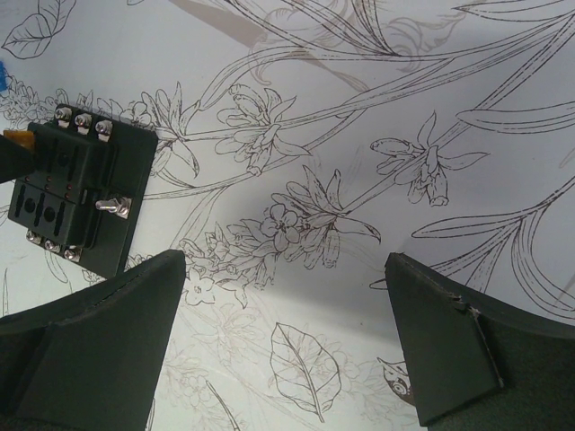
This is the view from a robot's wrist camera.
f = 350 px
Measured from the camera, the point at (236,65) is 0.18 m away.
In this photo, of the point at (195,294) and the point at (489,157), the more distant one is the point at (195,294).
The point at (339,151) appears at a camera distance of 0.16 m.
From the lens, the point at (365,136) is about 0.16 m away.
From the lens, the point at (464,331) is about 0.09 m away.
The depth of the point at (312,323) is 0.17 m.
